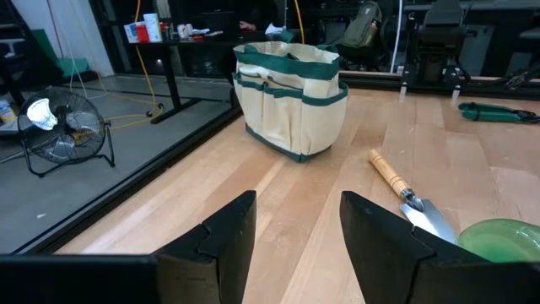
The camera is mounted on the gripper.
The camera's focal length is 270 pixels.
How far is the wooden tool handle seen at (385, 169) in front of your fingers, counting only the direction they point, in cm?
approximately 22.4cm
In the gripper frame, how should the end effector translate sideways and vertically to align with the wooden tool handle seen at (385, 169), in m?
0.132m to the right / 0.081m down
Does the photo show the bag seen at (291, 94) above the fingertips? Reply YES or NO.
YES
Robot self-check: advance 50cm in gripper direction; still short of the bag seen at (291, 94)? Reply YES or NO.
NO
